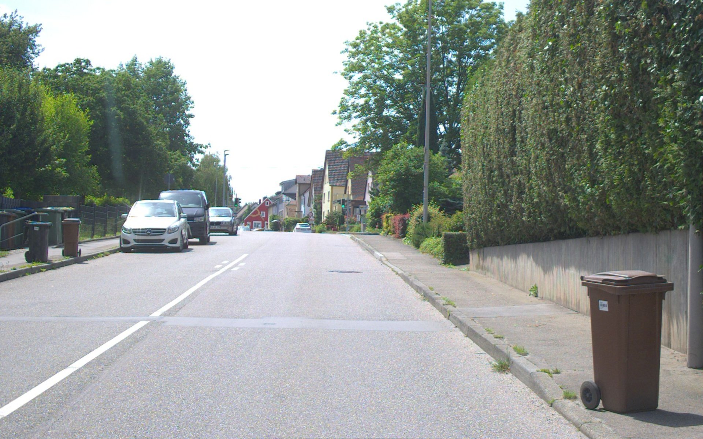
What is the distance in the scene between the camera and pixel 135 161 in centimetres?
7407

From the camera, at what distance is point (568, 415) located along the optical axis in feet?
29.8

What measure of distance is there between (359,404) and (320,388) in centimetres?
73

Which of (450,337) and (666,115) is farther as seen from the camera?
(450,337)

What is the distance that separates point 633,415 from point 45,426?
397 centimetres

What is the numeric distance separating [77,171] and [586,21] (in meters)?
38.8

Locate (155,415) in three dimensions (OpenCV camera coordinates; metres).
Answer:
(-1.36, 1.41, 8.84)

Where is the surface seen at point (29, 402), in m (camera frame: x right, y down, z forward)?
(-2.36, 1.37, 9.24)

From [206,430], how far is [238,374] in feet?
8.92

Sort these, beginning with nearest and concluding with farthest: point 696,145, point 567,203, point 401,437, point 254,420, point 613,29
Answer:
1. point 401,437
2. point 254,420
3. point 696,145
4. point 613,29
5. point 567,203

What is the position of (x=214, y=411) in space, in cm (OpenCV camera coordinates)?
(-97, 141, 906)

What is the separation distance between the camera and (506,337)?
42.6ft

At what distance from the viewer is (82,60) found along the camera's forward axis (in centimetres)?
7576

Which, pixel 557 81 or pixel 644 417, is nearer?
pixel 644 417

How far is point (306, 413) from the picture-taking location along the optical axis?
9.03 m

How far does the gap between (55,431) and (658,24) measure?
591 cm

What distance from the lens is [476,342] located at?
1388 cm

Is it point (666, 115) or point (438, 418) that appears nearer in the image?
point (438, 418)

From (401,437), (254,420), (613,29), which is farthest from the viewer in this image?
(613,29)

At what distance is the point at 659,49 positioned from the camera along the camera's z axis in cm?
1066

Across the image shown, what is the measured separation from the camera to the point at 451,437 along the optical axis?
27.0ft

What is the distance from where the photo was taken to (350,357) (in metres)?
12.3

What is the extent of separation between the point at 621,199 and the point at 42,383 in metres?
5.98
